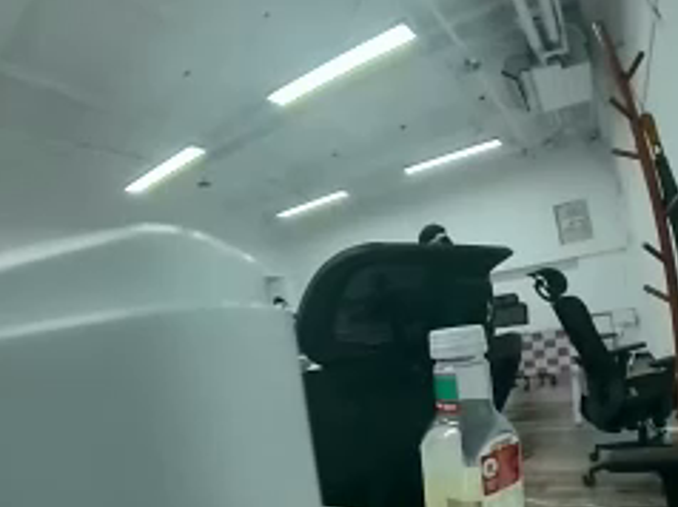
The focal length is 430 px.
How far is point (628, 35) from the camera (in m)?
1.954
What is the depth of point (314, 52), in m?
3.768
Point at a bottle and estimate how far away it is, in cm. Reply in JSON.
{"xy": [474, 451], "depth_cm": 26.9}
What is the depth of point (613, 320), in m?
4.591
